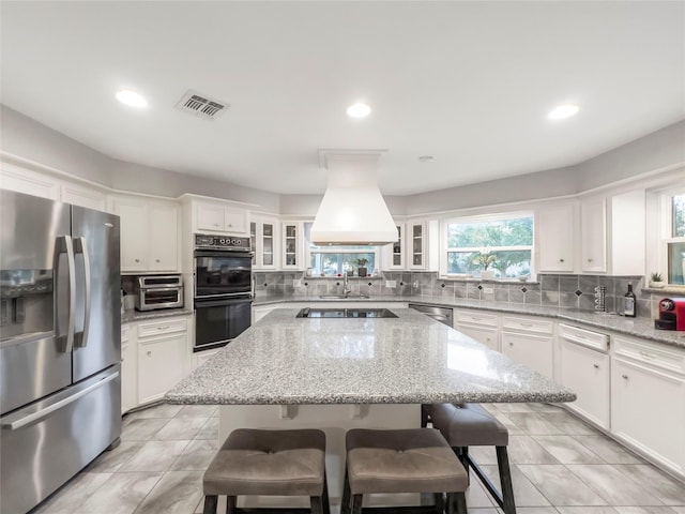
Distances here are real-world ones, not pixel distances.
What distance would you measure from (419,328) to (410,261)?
8.30 ft

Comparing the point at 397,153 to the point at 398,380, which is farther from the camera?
the point at 397,153

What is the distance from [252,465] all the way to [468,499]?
1.52m

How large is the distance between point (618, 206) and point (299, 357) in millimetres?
3243

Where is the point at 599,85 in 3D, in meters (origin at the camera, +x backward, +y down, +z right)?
(-1.84, -1.06, 1.60)

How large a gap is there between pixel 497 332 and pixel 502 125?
2277mm

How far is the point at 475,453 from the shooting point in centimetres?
228

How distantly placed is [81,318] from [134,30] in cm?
176

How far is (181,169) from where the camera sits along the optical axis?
137 inches

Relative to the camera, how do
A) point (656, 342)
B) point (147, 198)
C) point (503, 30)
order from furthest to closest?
point (147, 198) → point (656, 342) → point (503, 30)

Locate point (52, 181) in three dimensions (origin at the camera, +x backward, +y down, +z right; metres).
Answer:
(-2.41, -0.61, -2.35)

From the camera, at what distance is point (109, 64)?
1644 mm

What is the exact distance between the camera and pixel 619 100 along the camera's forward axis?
2.01 meters

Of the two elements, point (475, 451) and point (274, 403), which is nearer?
point (274, 403)

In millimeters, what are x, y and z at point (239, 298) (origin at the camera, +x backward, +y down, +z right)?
(-3703, 514, -1289)

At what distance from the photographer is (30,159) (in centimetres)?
227

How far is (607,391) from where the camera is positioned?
8.06 ft

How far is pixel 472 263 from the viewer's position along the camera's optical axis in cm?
441

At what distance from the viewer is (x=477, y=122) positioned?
7.64 feet

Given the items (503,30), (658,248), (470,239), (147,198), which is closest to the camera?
(503,30)

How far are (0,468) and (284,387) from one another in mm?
1689

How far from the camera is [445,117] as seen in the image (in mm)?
2240
